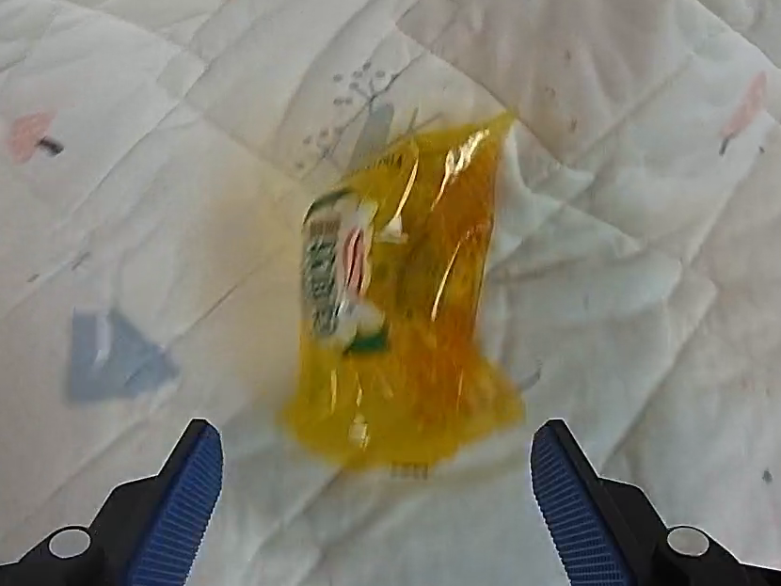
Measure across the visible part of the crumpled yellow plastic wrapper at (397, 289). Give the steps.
Actual size: about 9.0 cm
Edges: (393, 144), (403, 468)
Size in the image = sqrt((403 - 393)^2 + (468 - 144)^2) = 324 px
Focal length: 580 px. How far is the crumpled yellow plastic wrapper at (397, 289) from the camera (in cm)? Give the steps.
Depth = focal length * actual size / size in the image = 580 * 9.0 / 324 = 16.1 cm
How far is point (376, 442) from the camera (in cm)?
15.4
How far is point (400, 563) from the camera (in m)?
0.15
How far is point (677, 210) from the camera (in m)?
0.18
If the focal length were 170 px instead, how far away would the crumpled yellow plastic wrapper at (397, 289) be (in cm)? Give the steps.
Depth = focal length * actual size / size in the image = 170 * 9.0 / 324 = 4.7 cm
